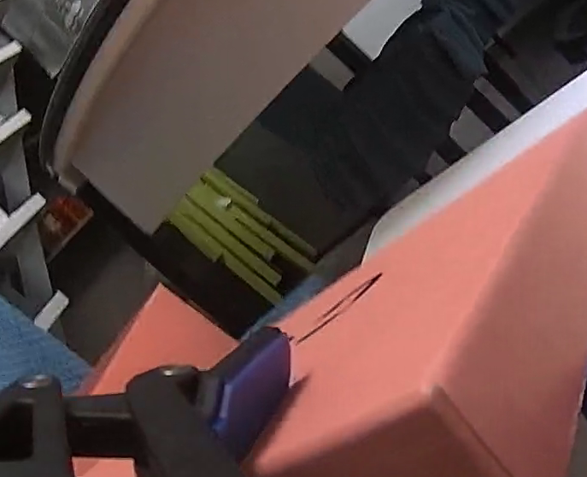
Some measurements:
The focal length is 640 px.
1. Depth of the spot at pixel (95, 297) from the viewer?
About 265.5 centimeters.
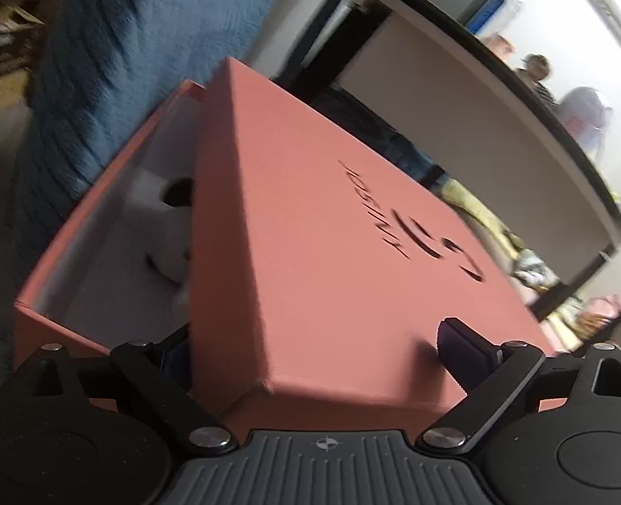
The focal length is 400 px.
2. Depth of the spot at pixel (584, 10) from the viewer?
About 177.5 centimeters.
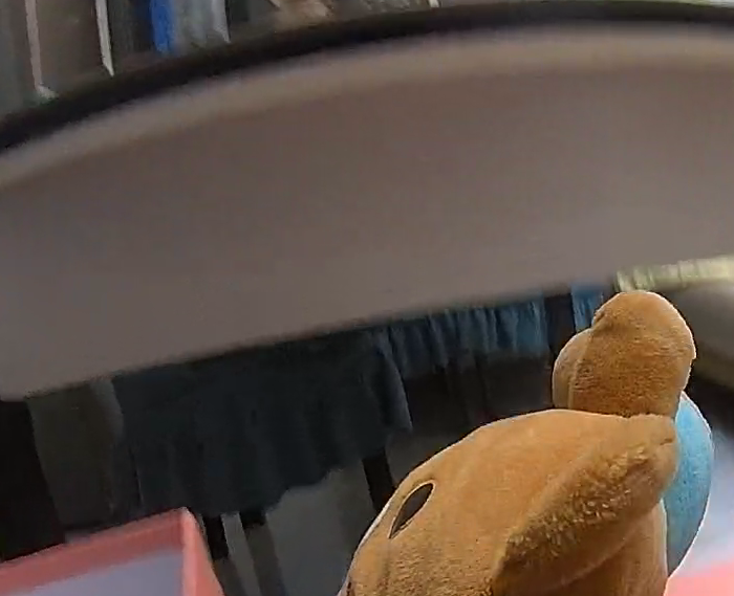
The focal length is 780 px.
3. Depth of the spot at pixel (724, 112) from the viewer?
About 50.0 centimeters.
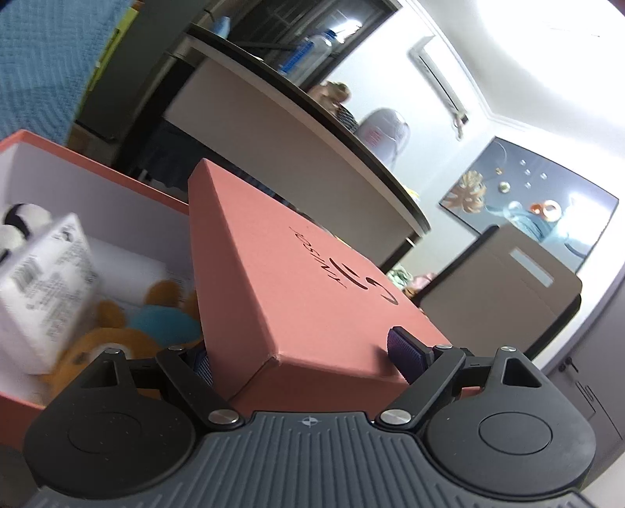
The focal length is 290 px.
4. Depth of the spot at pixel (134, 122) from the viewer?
About 44.3 centimeters.
